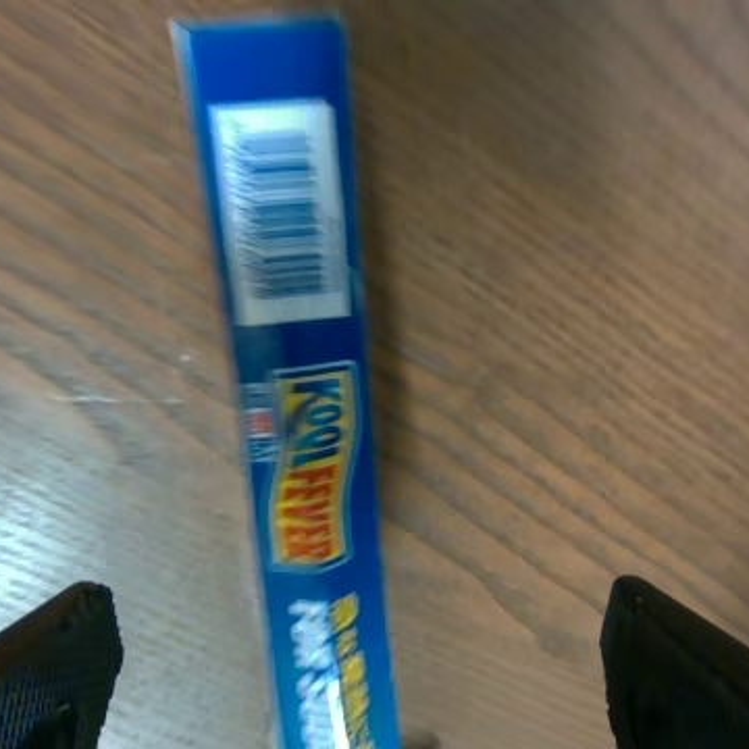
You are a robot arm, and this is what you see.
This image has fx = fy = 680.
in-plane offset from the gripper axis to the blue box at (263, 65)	12 mm left; 70 mm up
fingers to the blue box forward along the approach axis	44 mm
